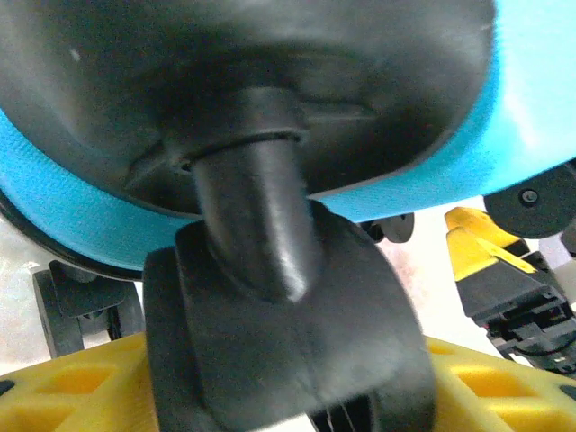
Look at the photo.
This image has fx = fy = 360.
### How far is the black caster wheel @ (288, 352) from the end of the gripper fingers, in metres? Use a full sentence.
Right now, the black caster wheel @ (288, 352) is 0.043 metres from the gripper tips.

